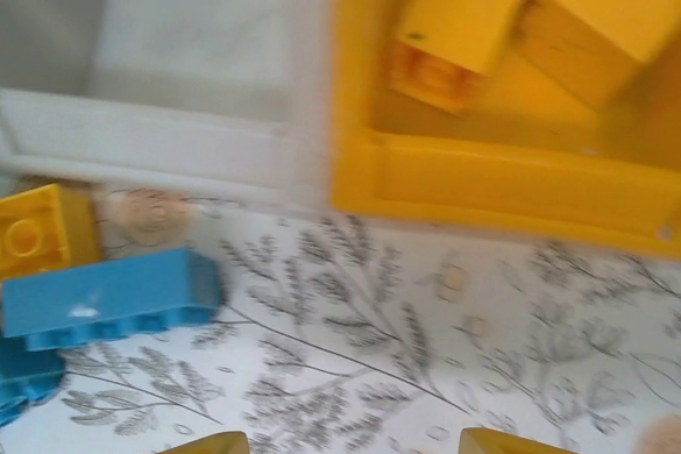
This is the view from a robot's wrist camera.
After swapping the positions of the blue brick at column 150, row 293 and the yellow brick at column 593, row 43 in an editor, which side of the blue brick at column 150, row 293 is the yellow brick at column 593, row 43 on, right or left? -> left
If the two objects switched spots, which would shift left in the camera's view, the yellow brick at column 593, row 43 or the blue brick at column 150, row 293? -> the yellow brick
